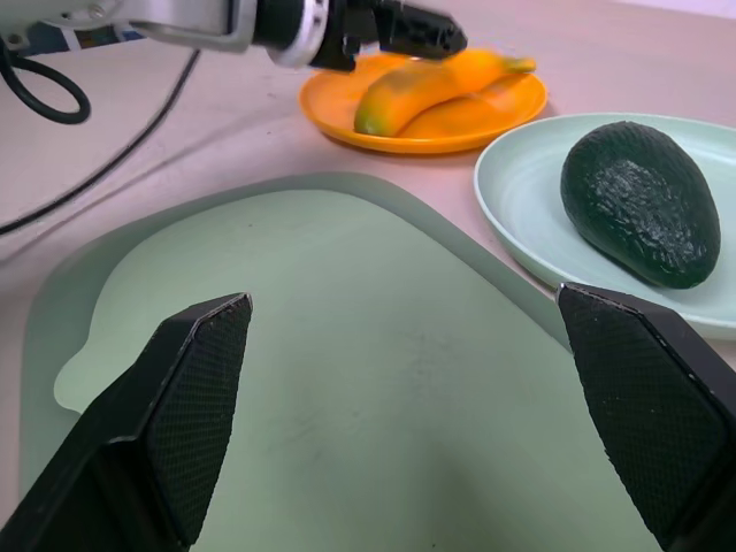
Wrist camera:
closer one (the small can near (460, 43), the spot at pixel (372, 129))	Can't see any small can
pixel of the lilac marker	Not in view
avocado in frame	Yes
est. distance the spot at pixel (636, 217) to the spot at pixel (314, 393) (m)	0.166
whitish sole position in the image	Not in this picture
